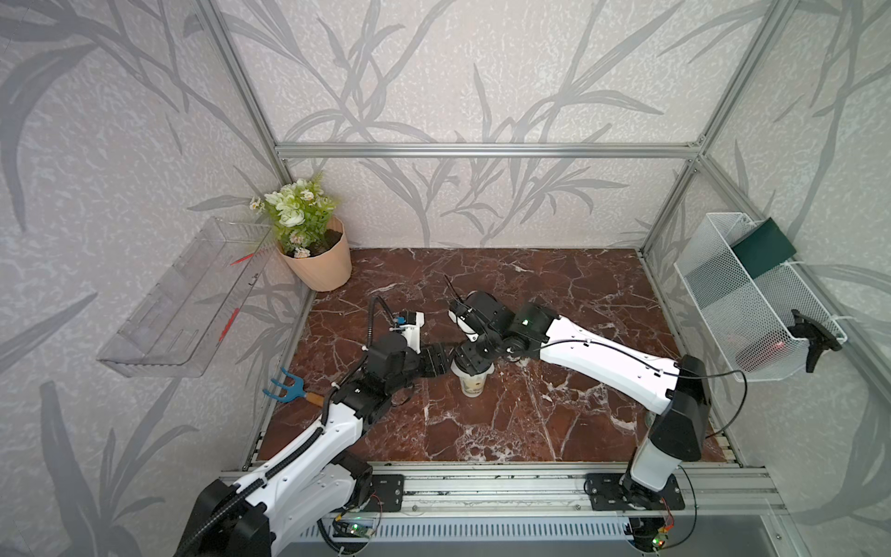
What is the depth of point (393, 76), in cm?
83.7
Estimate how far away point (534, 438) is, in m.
0.830
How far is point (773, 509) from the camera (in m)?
0.734
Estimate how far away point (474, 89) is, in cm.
86.2
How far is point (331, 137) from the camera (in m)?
0.953
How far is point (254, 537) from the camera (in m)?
0.387
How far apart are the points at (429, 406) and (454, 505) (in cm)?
22.4
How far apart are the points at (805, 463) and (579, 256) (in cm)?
75.1
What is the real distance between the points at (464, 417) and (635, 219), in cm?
87.3
